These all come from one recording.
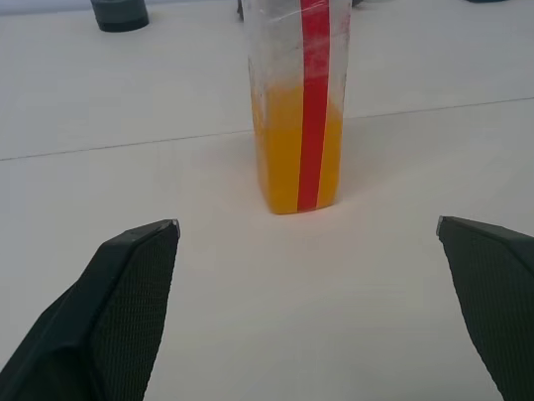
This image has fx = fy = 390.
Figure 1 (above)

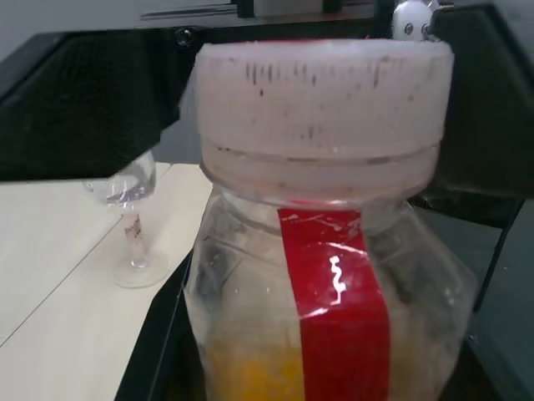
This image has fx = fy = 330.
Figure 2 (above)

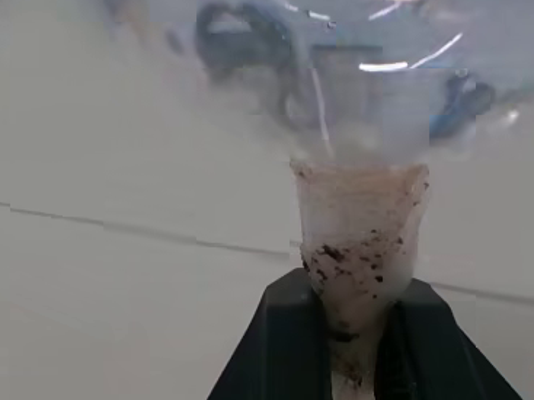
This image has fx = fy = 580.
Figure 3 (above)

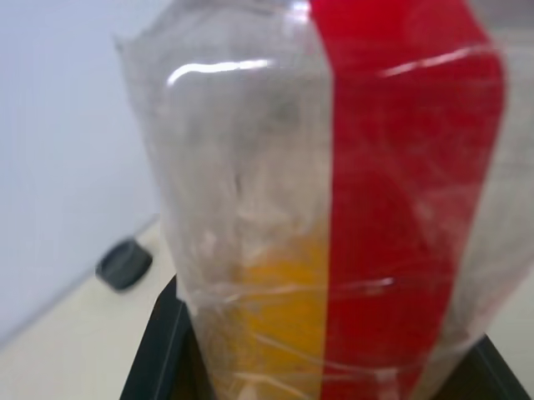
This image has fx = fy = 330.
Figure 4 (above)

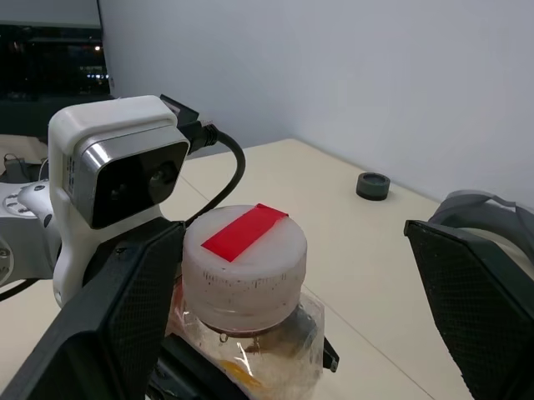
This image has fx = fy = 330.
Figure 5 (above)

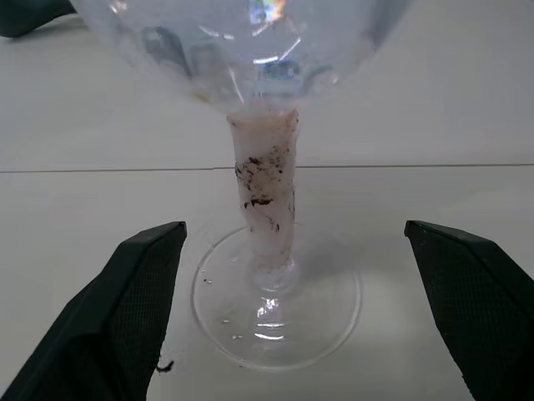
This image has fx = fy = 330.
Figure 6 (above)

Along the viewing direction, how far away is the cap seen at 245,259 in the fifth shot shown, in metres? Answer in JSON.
{"estimate_m": 0.092}
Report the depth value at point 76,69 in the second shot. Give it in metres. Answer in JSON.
{"estimate_m": 0.070}
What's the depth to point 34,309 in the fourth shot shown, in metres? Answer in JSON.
{"estimate_m": 0.452}
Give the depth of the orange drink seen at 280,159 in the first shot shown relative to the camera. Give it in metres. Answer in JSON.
{"estimate_m": 0.196}
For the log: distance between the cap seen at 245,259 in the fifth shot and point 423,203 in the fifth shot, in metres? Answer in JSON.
{"estimate_m": 0.618}
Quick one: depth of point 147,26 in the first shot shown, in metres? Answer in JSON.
{"estimate_m": 0.488}
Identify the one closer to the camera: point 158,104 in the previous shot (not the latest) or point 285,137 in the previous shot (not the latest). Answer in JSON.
{"estimate": "point 158,104 in the previous shot (not the latest)"}
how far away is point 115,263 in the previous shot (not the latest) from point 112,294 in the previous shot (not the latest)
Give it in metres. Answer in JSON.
{"estimate_m": 0.010}
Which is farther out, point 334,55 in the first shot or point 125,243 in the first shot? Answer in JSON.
{"estimate": "point 334,55 in the first shot"}
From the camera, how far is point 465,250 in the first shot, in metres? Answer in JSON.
{"estimate_m": 0.089}
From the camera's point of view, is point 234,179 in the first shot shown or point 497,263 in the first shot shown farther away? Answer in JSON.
{"estimate": "point 234,179 in the first shot shown"}
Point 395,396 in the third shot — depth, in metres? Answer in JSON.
{"estimate_m": 0.072}
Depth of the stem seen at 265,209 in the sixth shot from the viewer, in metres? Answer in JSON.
{"estimate_m": 0.102}
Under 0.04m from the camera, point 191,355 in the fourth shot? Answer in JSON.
{"estimate": false}
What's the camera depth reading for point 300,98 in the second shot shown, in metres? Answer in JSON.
{"estimate_m": 0.062}
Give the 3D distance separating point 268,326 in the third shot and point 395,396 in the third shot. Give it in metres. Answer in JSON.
{"estimate_m": 0.018}
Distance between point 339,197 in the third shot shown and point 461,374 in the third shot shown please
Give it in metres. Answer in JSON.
{"estimate_m": 0.026}
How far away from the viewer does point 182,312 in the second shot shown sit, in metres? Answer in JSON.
{"estimate_m": 0.065}
